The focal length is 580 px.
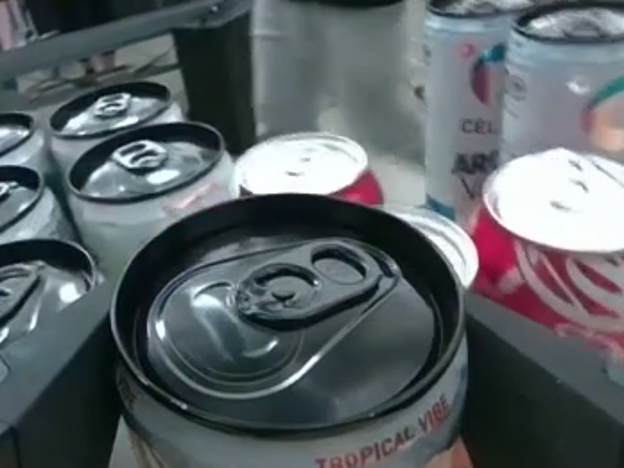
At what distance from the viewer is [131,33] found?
98.55 inches

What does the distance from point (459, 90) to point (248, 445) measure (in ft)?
0.823

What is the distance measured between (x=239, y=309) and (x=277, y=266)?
0.037ft

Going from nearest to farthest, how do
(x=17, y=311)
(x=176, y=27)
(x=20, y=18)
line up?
(x=17, y=311) < (x=176, y=27) < (x=20, y=18)

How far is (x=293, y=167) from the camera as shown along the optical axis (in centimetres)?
23.9

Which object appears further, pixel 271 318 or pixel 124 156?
pixel 124 156

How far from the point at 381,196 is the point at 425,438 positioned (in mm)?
167

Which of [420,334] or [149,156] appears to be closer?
[420,334]

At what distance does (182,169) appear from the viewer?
0.613 ft

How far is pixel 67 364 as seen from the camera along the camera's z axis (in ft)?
0.228

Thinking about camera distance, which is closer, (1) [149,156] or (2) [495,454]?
(2) [495,454]

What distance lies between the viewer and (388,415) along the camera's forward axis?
0.246ft

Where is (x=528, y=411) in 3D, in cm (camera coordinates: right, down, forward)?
(2.8, 2.3, 8.2)

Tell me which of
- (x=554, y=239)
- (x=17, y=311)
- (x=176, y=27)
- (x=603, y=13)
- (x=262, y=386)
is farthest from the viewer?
(x=176, y=27)

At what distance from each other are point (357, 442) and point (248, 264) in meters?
0.035

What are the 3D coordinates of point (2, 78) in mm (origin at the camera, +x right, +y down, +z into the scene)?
(-1417, -715, 2461)

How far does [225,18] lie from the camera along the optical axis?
226.5cm

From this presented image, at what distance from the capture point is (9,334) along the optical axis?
0.405 ft

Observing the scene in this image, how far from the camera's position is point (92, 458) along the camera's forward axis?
0.081m

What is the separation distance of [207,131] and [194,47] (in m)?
2.238

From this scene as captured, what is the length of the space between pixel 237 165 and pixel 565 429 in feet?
0.617

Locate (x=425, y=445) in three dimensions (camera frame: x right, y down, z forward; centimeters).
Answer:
(1.4, 2.7, 7.9)

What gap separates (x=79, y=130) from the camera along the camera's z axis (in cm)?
22.2
